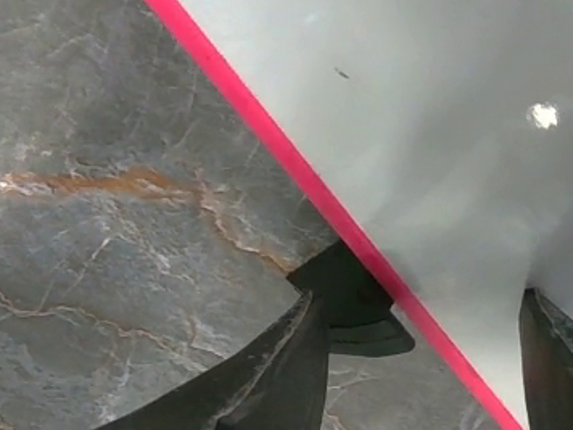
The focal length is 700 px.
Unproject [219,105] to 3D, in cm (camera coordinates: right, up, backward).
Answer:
(-1.4, 2.4, -16.2)

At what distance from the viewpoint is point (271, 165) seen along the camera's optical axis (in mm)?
169

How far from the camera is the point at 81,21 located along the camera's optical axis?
0.152m

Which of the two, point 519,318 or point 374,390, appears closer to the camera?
point 519,318

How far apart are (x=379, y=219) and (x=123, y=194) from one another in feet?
0.192

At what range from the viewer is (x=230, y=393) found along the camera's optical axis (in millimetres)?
94

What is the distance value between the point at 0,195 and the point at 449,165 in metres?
0.098

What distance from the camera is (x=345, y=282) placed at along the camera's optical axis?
0.176 meters

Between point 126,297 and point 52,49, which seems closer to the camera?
point 52,49

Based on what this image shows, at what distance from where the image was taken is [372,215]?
0.551 feet

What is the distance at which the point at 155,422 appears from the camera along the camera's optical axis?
86 mm

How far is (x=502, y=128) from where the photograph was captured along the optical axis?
5.96 inches

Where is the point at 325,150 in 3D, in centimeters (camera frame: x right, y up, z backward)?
(1.0, 1.5, -16.2)

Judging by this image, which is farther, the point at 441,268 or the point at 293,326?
the point at 441,268

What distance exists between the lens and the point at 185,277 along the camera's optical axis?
17.9cm

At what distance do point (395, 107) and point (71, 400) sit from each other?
0.110m

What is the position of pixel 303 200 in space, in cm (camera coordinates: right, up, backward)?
(0.5, 0.3, -17.3)

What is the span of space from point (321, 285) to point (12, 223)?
0.070m

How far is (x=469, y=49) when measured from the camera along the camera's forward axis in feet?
0.475

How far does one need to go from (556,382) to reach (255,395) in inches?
1.76

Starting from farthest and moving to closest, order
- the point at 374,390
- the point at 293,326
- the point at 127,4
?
the point at 374,390, the point at 127,4, the point at 293,326

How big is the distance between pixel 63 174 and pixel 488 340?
4.39 inches

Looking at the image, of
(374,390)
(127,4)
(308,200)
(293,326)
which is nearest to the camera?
(293,326)
